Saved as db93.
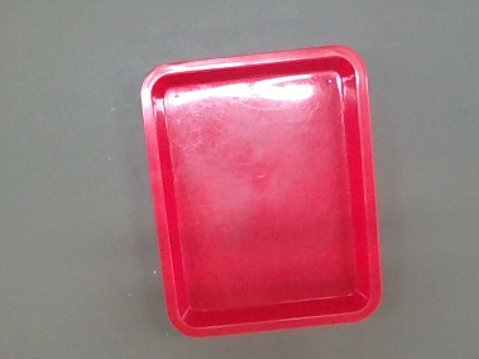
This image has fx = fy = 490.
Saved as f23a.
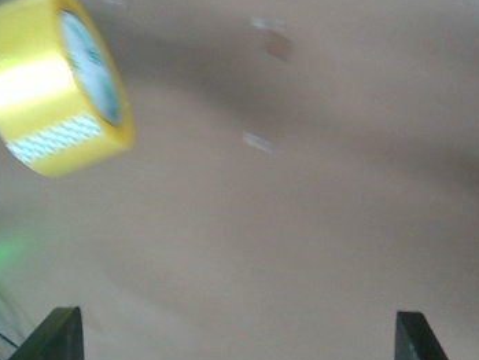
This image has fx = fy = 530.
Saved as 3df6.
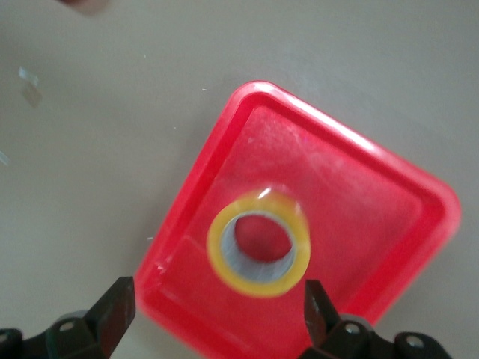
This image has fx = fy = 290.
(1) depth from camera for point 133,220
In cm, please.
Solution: 40.0 cm.
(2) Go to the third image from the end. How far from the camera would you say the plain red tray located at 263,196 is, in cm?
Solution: 61.1 cm.
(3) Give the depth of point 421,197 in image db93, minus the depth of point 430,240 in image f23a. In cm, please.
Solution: 10.1 cm.
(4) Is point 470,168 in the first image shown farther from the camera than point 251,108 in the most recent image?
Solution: Yes.
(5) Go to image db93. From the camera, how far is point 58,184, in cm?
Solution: 60.7 cm.
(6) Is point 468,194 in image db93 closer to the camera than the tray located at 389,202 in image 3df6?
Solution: No.
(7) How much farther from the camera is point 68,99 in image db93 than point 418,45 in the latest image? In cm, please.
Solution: 30.9 cm.
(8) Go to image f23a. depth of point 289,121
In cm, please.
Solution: 55.6 cm.
